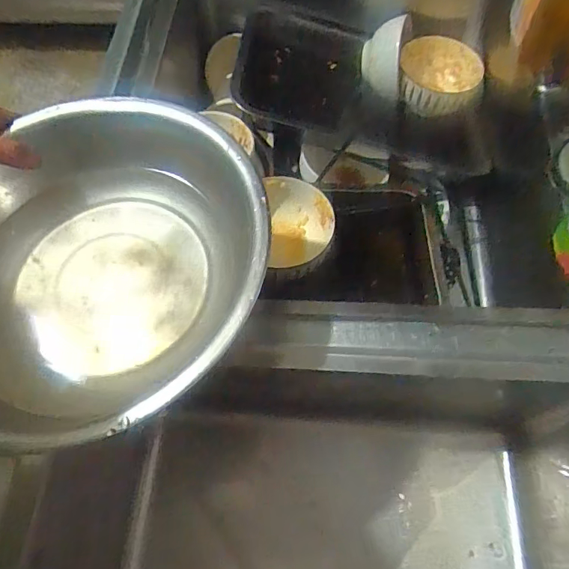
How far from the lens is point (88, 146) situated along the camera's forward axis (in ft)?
1.312

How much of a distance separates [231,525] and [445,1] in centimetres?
73.3

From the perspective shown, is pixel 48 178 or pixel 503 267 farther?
pixel 503 267

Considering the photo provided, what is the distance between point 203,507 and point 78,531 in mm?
123

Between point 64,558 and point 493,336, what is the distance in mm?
437

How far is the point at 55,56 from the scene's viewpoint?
158.4cm

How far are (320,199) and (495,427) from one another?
0.307 metres

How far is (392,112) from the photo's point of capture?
2.225 feet

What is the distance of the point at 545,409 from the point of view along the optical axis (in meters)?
0.461

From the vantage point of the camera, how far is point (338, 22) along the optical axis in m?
0.691

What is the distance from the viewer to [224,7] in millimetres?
664

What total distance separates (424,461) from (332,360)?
8.54 inches

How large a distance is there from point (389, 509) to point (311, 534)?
0.086 metres

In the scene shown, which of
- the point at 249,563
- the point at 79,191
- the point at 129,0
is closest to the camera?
the point at 79,191

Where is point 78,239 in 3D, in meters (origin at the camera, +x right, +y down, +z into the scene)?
(-0.184, -0.040, 0.410)

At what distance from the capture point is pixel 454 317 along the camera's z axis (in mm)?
364

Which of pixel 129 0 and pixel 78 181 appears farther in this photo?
pixel 129 0

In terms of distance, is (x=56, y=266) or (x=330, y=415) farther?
(x=330, y=415)

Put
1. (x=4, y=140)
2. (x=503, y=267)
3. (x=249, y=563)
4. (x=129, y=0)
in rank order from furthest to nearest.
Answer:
1. (x=129, y=0)
2. (x=503, y=267)
3. (x=249, y=563)
4. (x=4, y=140)

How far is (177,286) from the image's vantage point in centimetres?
39.1

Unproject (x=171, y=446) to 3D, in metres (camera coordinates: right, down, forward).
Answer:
(-0.126, 0.179, 0.508)

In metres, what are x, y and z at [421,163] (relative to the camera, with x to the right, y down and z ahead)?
(0.175, -0.154, 0.586)

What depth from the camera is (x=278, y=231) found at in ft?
1.815
